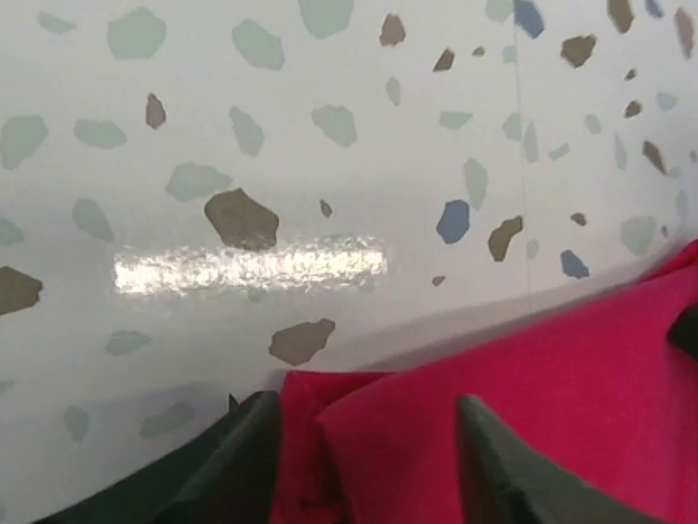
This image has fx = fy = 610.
### Guess how far the spot at pixel x=69, y=63 is from the lens. (Unit: centimetres) Reply in plain English.
The camera is separated from the spot at pixel x=69, y=63 by 15.7 cm.

### The spot at pixel x=608, y=356 — depth in centimetres? Reply in plain English.
The spot at pixel x=608, y=356 sits 19.6 cm from the camera.

### distance camera the spot at pixel x=614, y=270
(Unit: centimetres) Reply in plain English.
The distance between the lens and the spot at pixel x=614, y=270 is 23.5 cm.

### Does the spot at pixel x=320, y=2 sit beyond the 30 cm mark from the camera? Return a boolean.
false

